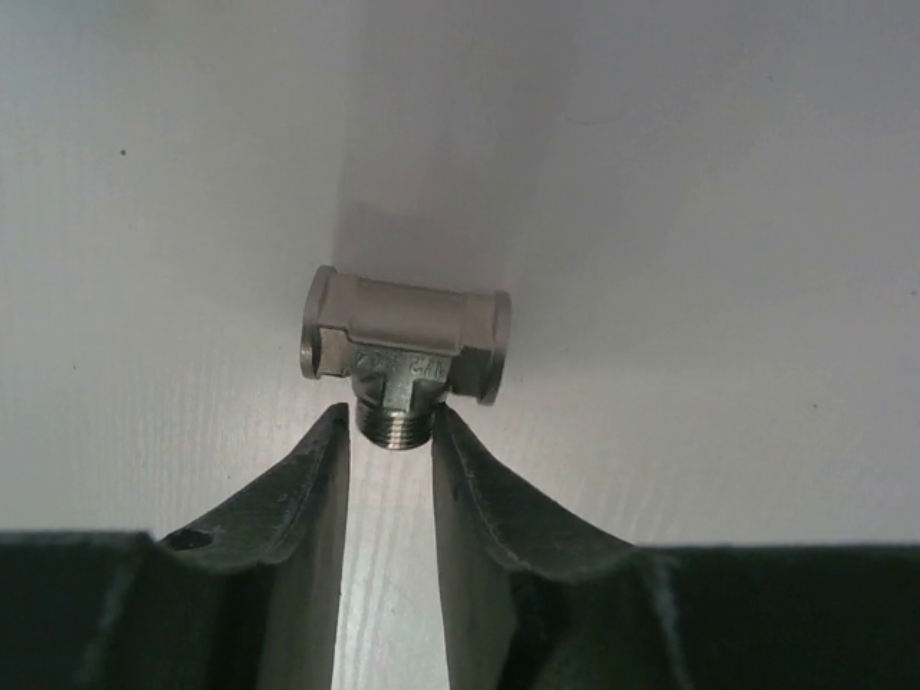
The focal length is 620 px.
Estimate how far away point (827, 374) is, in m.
0.150
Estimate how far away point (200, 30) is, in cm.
13.2
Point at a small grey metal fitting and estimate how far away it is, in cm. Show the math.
Location: (407, 338)
Endpoints: (301, 349), (500, 378)
Span in the image = sqrt((500 - 301)^2 + (378 - 349)^2) = 201 px
True span ≈ 4.3 cm
Distance = focal length * true span / span in the image = 620 * 4.3 / 201 = 13.3 cm
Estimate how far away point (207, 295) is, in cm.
15.7
